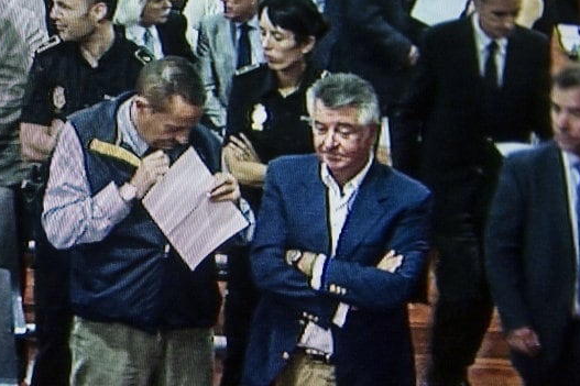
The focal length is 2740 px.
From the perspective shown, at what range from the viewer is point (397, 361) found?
25.5 ft

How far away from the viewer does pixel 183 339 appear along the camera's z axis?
804 centimetres

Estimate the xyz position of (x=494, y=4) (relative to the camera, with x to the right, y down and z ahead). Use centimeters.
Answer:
(68, -62, 904)

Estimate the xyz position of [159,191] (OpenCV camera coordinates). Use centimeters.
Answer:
(-37, 0, 780)

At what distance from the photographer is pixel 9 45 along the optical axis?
9.88m

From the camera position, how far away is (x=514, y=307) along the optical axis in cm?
784

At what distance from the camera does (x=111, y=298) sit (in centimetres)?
788

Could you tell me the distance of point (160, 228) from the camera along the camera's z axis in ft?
25.8

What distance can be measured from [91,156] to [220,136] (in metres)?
2.12

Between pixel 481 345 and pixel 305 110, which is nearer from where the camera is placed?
pixel 305 110

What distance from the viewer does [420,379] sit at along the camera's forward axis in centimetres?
1032

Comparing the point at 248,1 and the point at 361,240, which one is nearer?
the point at 361,240

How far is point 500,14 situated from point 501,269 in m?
1.42

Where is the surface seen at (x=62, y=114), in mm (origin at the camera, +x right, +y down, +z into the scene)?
(-761, -261, 9135)

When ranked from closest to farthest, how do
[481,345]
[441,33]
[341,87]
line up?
[341,87], [441,33], [481,345]

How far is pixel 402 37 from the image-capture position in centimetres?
1036

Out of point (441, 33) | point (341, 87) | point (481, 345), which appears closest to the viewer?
point (341, 87)

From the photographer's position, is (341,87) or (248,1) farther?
(248,1)

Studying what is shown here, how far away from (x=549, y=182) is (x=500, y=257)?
0.27 metres

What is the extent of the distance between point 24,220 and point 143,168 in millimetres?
2401

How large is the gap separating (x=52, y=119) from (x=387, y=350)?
189 cm

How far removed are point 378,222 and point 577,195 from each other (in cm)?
61

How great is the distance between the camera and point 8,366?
8670 millimetres
